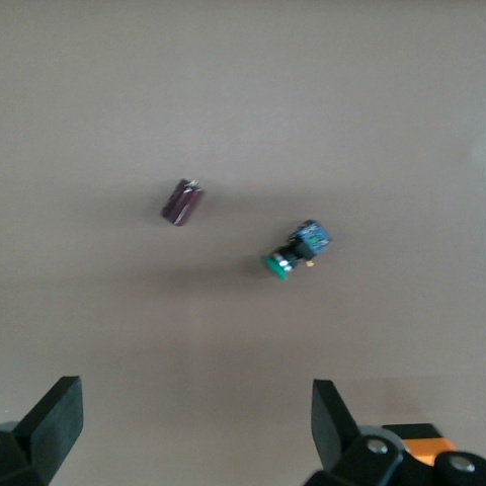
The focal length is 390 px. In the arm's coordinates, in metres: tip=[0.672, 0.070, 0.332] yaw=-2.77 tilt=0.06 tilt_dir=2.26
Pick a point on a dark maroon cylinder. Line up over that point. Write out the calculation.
Dark maroon cylinder: at (186, 196)
Spot straight below the gripper: (209, 245)
Gap right in the picture ~ -0.025 m
Gap up in the picture ~ 0.062 m
Picture right, in the arm's axes = (cos(yaw), sin(yaw)) = (cos(-2.77), sin(-2.77)) = (-0.932, -0.363)
Picture up, in the arm's axes = (-sin(yaw), cos(yaw)) = (0.363, -0.932)
Move = gap right * picture right + gap up * picture up = -0.025 * (-0.932, -0.363) + 0.062 * (0.363, -0.932) = (0.046, -0.049) m
New position = tip + move = (0.672, 0.070) + (0.046, -0.049) = (0.718, 0.021) m
Distance to move = sqrt(0.046**2 + (-0.049)**2) = 0.067 m
Lined up before moving (within 0.02 m)? 0.067 >= 0.02, so no
